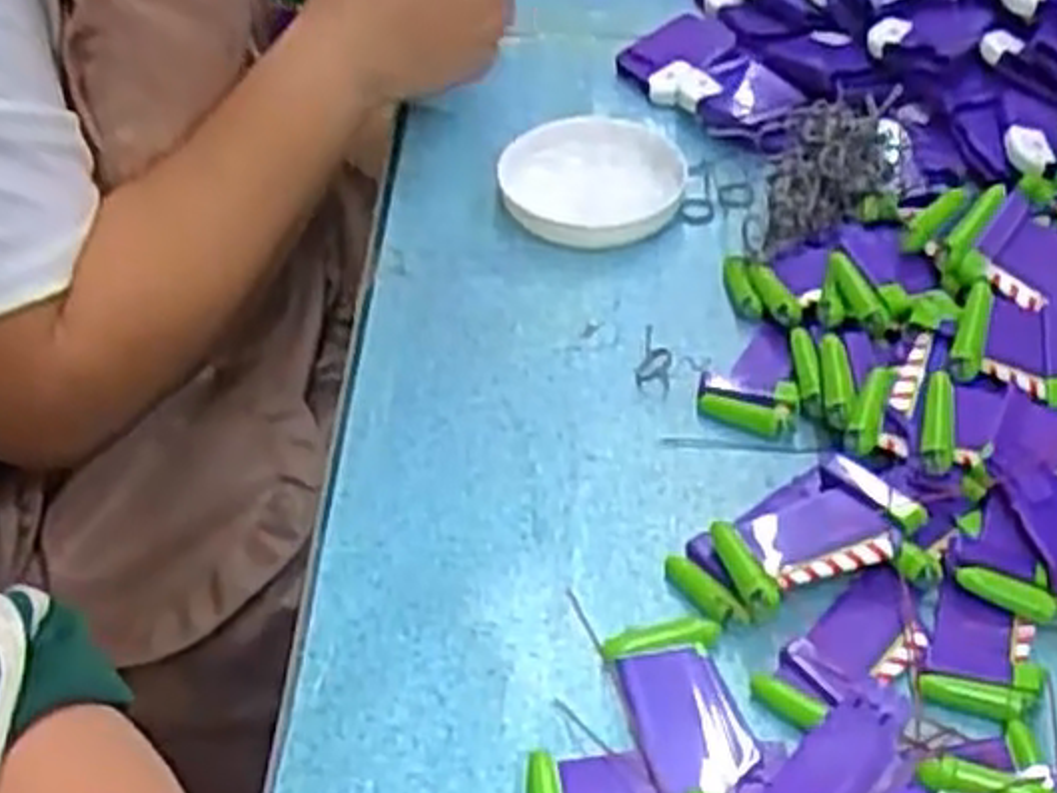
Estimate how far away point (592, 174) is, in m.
0.636
